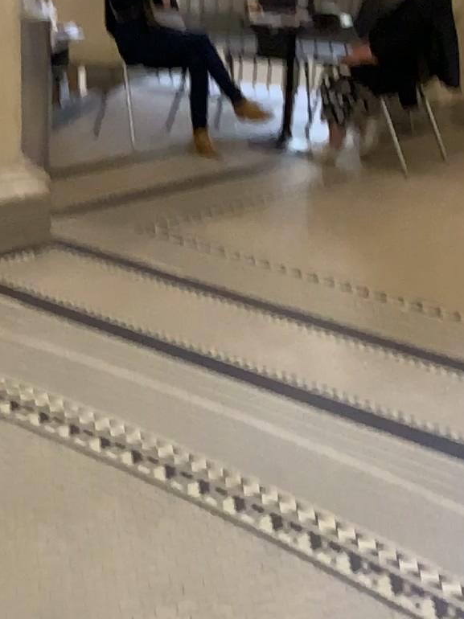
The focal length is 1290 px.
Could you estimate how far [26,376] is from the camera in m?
3.98

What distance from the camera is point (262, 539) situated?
10.2 feet

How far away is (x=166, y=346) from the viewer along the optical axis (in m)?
4.32

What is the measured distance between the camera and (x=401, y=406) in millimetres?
3936

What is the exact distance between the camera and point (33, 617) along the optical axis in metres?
2.71
